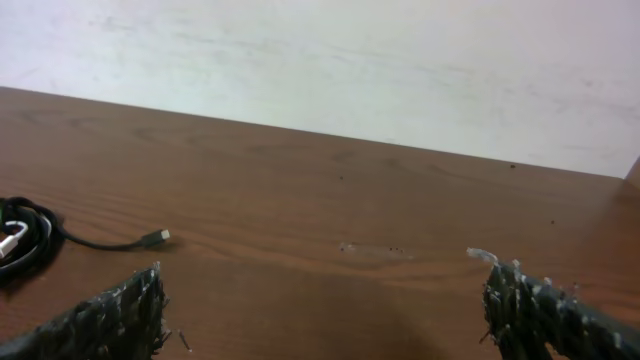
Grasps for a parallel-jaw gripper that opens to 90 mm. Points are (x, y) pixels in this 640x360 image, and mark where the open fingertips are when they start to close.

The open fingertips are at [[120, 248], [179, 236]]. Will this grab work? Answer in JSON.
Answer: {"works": false, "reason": "slips"}

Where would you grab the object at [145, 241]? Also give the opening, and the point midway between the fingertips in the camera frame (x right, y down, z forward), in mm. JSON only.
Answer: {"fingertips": [[136, 261], [163, 224]], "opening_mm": 54, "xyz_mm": [-165, 63, 321]}

